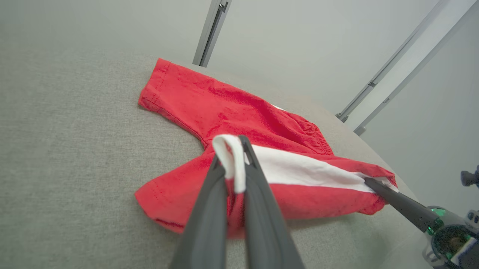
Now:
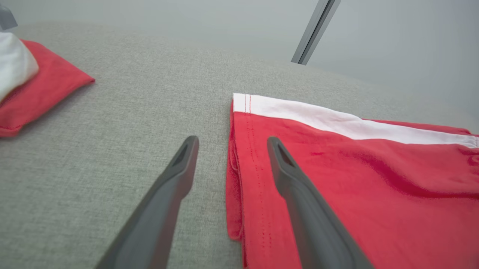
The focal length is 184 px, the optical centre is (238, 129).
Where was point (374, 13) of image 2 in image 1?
[254, 27]
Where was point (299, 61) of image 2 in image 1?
[200, 63]
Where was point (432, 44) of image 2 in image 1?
[299, 54]
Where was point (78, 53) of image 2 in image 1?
out of view
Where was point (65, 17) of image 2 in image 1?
out of view
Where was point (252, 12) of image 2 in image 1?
[148, 15]
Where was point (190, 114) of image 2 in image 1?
[50, 88]
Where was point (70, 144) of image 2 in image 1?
out of view
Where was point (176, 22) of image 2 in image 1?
[63, 16]
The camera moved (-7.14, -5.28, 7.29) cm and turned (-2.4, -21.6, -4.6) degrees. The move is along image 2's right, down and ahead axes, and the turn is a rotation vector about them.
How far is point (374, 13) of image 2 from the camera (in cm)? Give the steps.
In image 1: (254, 27)
Lens distortion: too large to triangulate
Depth by eye ≈ 54.5 cm
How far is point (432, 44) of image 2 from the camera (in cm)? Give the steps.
In image 1: (299, 54)
Lens distortion: too large to triangulate
Depth by eye ≈ 59.6 cm
